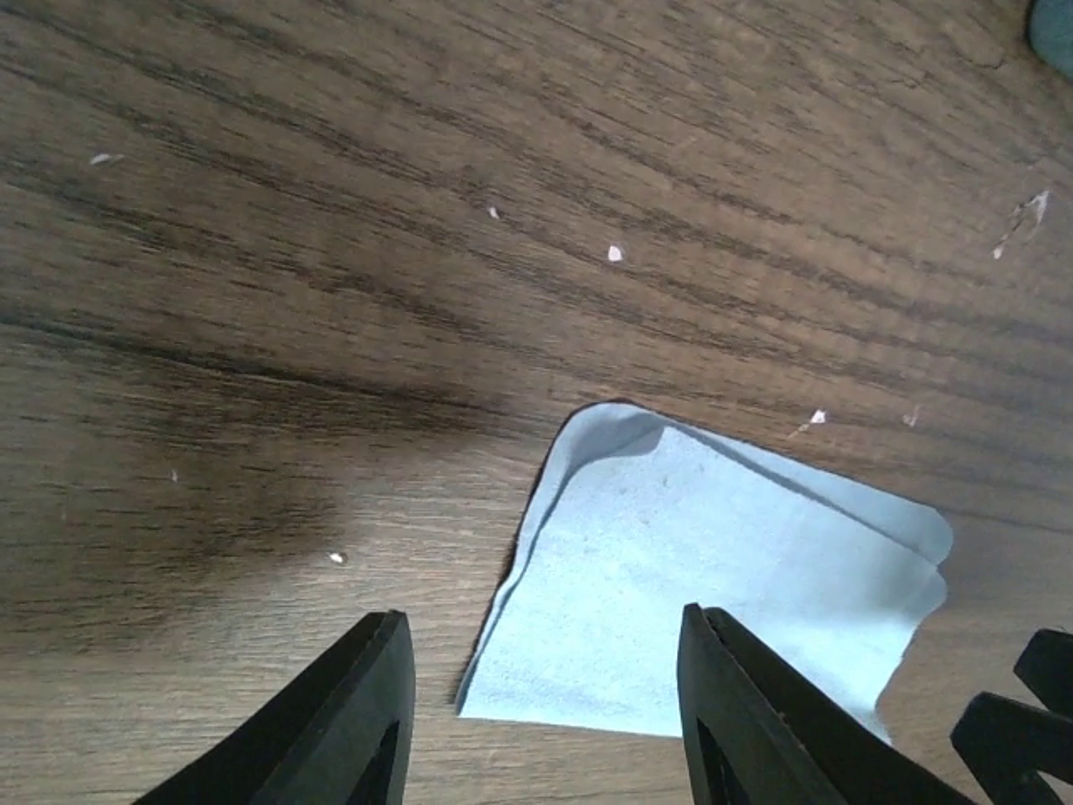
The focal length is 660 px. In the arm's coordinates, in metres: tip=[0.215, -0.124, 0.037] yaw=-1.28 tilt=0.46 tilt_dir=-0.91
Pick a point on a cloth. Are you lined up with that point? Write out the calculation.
Cloth: at (658, 515)
Spot straight below the gripper: (474, 551)
Gap right in the image ≈ 0.041 m
Gap up in the image ≈ -0.001 m
Image right, in the arm's axes = (cos(yaw), sin(yaw)) = (cos(-1.28), sin(-1.28)) = (0.287, -0.958)
Image up, in the arm's axes = (-sin(yaw), cos(yaw)) = (0.958, 0.287)
Move = gap right * image right + gap up * image up = 0.041 * (0.287, -0.958) + (-0.001) * (0.958, 0.287) = (0.011, -0.040) m
Target = tip + move = (0.215, -0.124) + (0.011, -0.040) = (0.226, -0.164) m
Distance to move = sqrt(0.011^2 + (-0.040)^2) = 0.041 m
Lined up (within 0.02 m)? 0.041 >= 0.02, so no
